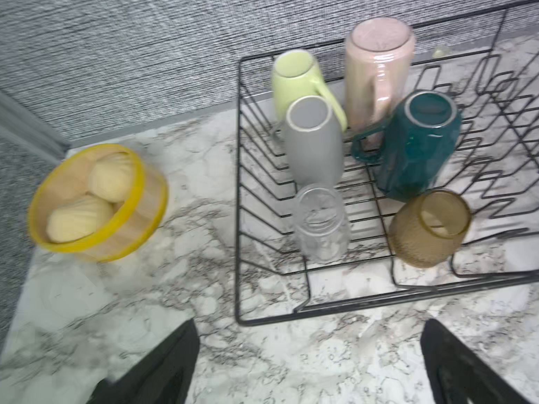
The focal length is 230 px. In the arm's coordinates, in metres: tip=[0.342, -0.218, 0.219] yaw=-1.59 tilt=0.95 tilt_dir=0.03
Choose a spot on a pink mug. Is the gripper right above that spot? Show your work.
Pink mug: pixel (381, 39)
Where the gripper would land: (318, 329)
Gap right in the picture ≈ 0.088 m
Gap up in the picture ≈ 0.281 m
Picture right, in the arm's axes = (cos(yaw), sin(yaw)) = (cos(-1.59), sin(-1.59)) = (-0.019, -1.000)
Picture up, in the arm's axes = (-sin(yaw), cos(yaw)) = (1.000, -0.019)
Move = gap right × picture right + gap up × picture up = 0.088 × (-0.019, -1.000) + 0.281 × (1.000, -0.019) = (0.279, -0.093) m
New position = tip + move = (0.342, -0.218) + (0.279, -0.093) = (0.621, -0.311) m
Distance to move = √(0.279² + (-0.093)²) = 0.294 m
Lined up (within 0.02 m)? 0.294 ≥ 0.02, so no
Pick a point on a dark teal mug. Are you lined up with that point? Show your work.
Dark teal mug: pixel (421, 127)
Where the gripper would land: (318, 329)
Gap right in the picture ≈ 0.106 m
Gap up in the picture ≈ 0.158 m
Picture right, in the arm's axes = (cos(yaw), sin(yaw)) = (cos(-1.59), sin(-1.59)) = (-0.019, -1.000)
Picture up, in the arm's axes = (-sin(yaw), cos(yaw)) = (1.000, -0.019)
Move = gap right × picture right + gap up × picture up = 0.106 × (-0.019, -1.000) + 0.158 × (1.000, -0.019) = (0.156, -0.109) m
New position = tip + move = (0.342, -0.218) + (0.156, -0.109) = (0.498, -0.327) m
Distance to move = √(0.156² + (-0.109)²) = 0.190 m
Lined up (within 0.02 m)? 0.190 ≥ 0.02, so no
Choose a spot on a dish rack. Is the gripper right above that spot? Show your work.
Dish rack: pixel (537, 168)
Where the gripper would land: (318, 329)
Gap right in the picture ≈ 0.318 m
Gap up in the picture ≈ 0.188 m
Picture right, in the arm's axes = (cos(yaw), sin(yaw)) = (cos(-1.59), sin(-1.59)) = (-0.019, -1.000)
Picture up, in the arm's axes = (-sin(yaw), cos(yaw)) = (1.000, -0.019)
Move = gap right × picture right + gap up × picture up = 0.318 × (-0.019, -1.000) + 0.188 × (1.000, -0.019) = (0.182, -0.322) m
New position = tip + move = (0.342, -0.218) + (0.182, -0.322) = (0.524, -0.540) m
Distance to move = √(0.182² + (-0.322)²) = 0.370 m
Lined up (within 0.02 m)? 0.370 ≥ 0.02, so no
